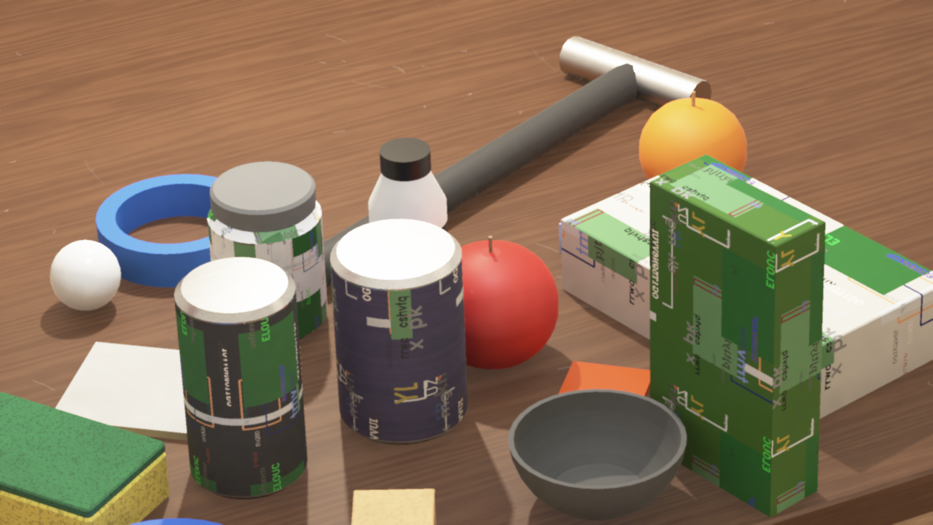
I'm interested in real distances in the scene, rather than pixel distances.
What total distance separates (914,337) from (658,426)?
17.9 cm

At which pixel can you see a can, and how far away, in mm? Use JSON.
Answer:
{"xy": [241, 377], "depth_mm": 1705}

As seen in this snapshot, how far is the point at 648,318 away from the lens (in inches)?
73.71

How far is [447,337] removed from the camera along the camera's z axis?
5.792 feet

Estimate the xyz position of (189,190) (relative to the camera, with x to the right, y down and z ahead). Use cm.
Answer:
(-17.7, -4.6, 201.5)

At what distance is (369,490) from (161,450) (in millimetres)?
121

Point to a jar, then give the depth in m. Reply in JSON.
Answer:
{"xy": [273, 229], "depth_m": 1.843}

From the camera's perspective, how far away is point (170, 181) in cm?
201.6

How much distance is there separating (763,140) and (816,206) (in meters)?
0.094

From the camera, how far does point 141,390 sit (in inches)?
72.48

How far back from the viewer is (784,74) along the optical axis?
2.167 m

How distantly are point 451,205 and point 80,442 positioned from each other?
0.359 meters

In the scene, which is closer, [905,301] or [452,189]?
[905,301]

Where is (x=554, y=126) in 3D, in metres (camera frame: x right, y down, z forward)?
(0.058, -0.089, 2.070)

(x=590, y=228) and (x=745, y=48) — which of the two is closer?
(x=590, y=228)

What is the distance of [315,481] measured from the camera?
1.764m

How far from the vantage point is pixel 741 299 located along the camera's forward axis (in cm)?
167.0

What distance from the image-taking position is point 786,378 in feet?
5.516

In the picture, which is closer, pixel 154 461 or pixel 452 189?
pixel 154 461
